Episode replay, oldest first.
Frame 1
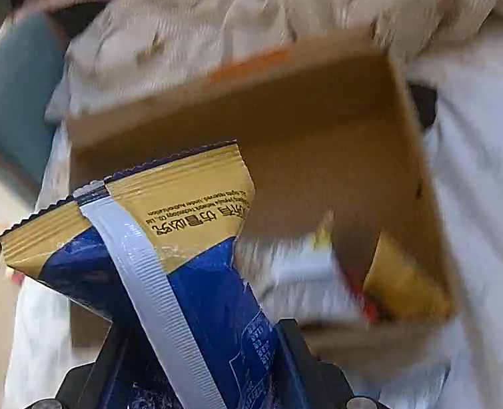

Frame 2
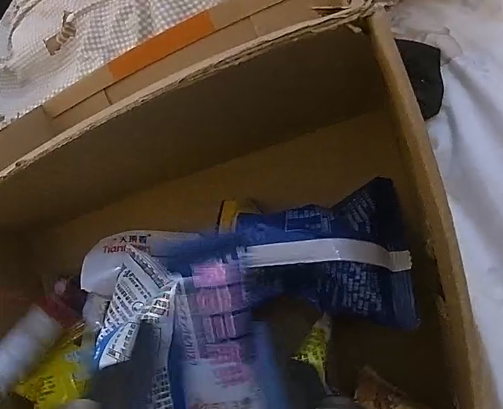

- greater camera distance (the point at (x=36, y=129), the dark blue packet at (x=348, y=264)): the point at (x=36, y=129)
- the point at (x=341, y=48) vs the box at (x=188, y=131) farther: the box at (x=188, y=131)
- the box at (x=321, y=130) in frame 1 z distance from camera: 36.3 centimetres
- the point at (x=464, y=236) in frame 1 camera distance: 30.5 centimetres
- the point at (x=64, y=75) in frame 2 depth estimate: 50.4 centimetres
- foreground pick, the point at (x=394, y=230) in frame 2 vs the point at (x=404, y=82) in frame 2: the point at (x=404, y=82) in frame 2
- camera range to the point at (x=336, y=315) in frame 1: 27.1 centimetres
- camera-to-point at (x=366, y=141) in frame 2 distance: 20.7 centimetres
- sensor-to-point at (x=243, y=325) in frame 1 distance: 10.1 centimetres
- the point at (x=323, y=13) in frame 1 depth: 47.1 centimetres
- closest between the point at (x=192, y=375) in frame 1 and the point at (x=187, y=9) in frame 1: the point at (x=192, y=375) in frame 1
